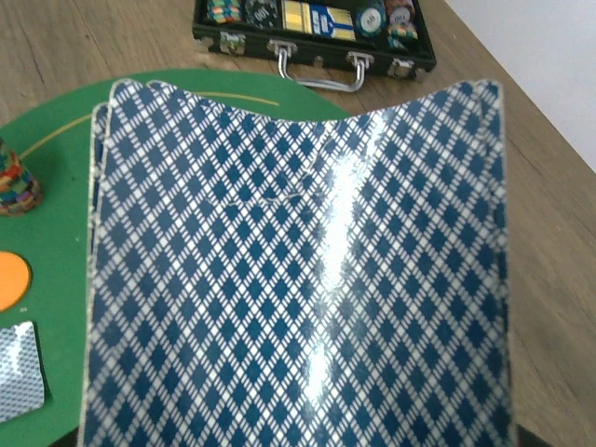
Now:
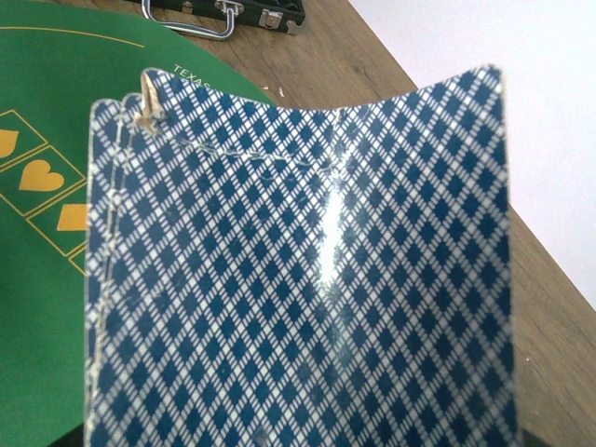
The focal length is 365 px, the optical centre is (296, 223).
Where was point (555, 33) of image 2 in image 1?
out of view
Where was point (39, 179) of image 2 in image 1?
hidden
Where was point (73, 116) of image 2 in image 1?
hidden
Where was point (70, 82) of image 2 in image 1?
hidden
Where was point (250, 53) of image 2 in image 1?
[377, 104]
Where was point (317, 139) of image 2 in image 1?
moved
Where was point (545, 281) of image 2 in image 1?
out of view
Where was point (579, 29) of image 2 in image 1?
out of view
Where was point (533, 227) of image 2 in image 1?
out of view
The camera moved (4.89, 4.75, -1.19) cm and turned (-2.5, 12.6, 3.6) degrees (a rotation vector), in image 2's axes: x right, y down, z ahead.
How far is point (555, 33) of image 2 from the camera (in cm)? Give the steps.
Match in image 1: out of view, so can't triangulate
Depth ≈ 40.8 cm
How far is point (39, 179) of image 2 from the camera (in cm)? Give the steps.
Match in image 1: hidden, so can't triangulate
Depth ≈ 29.6 cm
